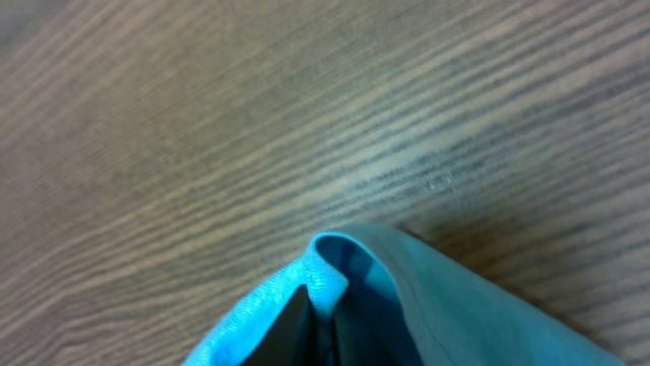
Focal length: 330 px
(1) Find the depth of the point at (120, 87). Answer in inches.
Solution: Its depth is about 6.1 in.
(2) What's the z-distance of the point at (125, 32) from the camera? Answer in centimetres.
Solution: Depth: 16.0 cm.
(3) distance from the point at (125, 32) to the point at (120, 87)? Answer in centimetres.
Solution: That's roughly 3.0 cm.
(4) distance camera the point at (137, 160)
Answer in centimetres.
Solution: About 14.3 cm.
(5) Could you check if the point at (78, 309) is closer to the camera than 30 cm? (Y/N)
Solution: Y
